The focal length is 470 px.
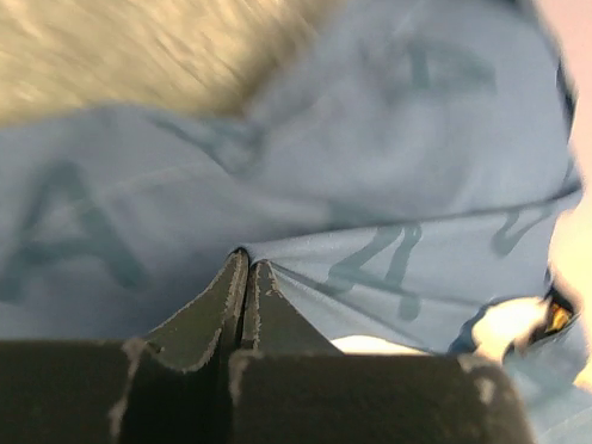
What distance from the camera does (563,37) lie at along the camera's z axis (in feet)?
1.466

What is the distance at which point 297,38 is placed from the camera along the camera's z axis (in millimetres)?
375

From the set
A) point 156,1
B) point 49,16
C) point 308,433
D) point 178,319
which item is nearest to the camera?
point 308,433

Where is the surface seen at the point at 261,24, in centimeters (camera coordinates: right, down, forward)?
(-2.6, -15.0, 34.9)

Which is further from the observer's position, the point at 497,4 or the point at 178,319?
the point at 497,4

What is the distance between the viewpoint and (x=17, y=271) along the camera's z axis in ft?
0.722

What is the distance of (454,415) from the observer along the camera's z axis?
0.032m

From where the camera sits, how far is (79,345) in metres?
0.033

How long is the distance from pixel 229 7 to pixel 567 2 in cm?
30.7

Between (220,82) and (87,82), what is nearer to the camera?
(87,82)

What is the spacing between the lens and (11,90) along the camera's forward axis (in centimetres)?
24.4

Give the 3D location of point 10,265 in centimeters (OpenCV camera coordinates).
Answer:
(-13.9, 2.1, 21.9)

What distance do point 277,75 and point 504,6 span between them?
165mm

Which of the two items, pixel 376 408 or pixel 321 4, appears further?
pixel 321 4

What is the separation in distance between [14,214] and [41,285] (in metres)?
0.038

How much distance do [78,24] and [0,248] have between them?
5.38 inches

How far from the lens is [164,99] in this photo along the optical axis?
307 mm

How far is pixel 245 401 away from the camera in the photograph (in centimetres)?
3.2

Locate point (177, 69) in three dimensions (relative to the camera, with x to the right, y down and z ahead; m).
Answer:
(-0.080, -0.103, 0.309)

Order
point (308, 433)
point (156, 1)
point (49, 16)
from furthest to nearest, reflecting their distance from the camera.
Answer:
point (156, 1), point (49, 16), point (308, 433)

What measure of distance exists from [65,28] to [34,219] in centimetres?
11.5

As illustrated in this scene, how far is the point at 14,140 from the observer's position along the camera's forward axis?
0.225m
